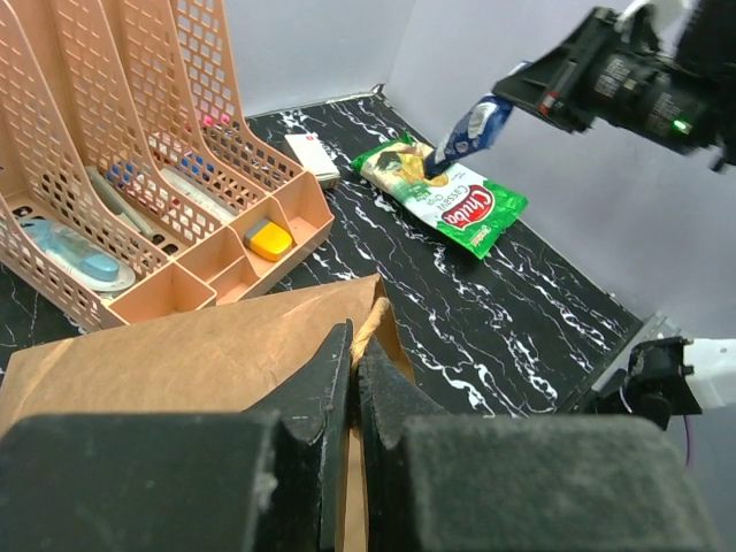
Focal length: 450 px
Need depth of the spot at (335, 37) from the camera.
I'd estimate 86.3 centimetres.
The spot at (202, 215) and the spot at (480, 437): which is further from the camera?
I think the spot at (202, 215).
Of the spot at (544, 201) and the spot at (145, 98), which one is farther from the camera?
I'd go with the spot at (544, 201).
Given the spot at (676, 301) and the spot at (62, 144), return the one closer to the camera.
the spot at (62, 144)
